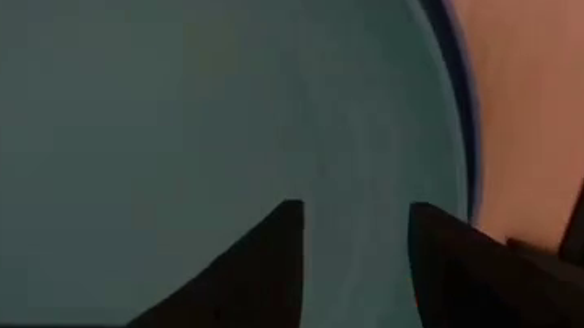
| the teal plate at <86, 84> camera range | 185 millimeters |
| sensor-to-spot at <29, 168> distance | 194 millimeters |
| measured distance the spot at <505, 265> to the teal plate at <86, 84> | 156 millimeters |
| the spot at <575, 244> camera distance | 189 millimeters |
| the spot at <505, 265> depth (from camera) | 74 millimeters |
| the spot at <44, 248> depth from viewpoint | 201 millimeters |
